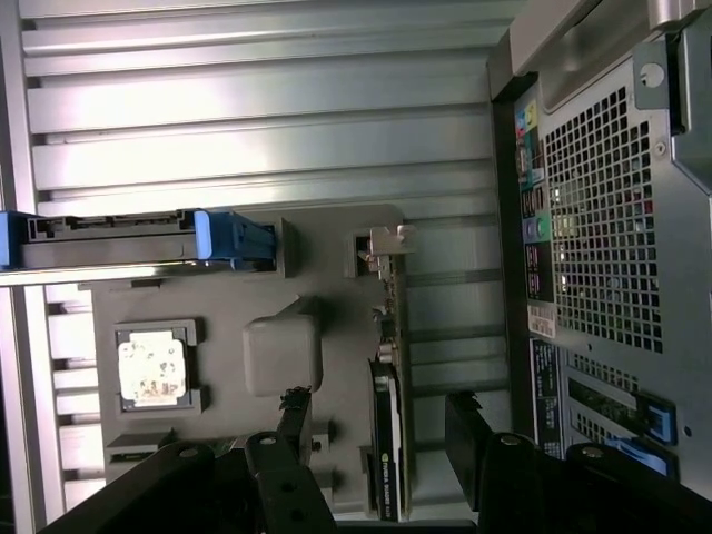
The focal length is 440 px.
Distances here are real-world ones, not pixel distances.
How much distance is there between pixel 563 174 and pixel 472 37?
133 mm

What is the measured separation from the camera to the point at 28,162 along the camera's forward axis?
306mm

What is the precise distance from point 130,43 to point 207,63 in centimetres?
5.7

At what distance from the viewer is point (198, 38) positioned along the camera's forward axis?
30.5 cm

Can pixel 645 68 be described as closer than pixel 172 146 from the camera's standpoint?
Yes

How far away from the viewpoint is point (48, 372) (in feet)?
1.012

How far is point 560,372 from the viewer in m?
0.295

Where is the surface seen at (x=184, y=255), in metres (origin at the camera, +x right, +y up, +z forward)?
(-0.060, 0.006, 0.154)

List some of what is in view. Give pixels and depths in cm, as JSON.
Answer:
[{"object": "gpu", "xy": [389, 378], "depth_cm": 23.3}]

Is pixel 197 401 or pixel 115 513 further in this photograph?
pixel 197 401

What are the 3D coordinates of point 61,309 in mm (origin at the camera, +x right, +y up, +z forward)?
(-210, -27, 310)

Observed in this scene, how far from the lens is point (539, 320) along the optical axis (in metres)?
0.280

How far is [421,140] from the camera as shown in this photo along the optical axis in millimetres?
307

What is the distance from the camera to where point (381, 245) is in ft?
0.605

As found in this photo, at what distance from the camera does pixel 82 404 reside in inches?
12.17

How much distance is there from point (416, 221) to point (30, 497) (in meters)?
0.339

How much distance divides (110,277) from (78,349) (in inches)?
7.70
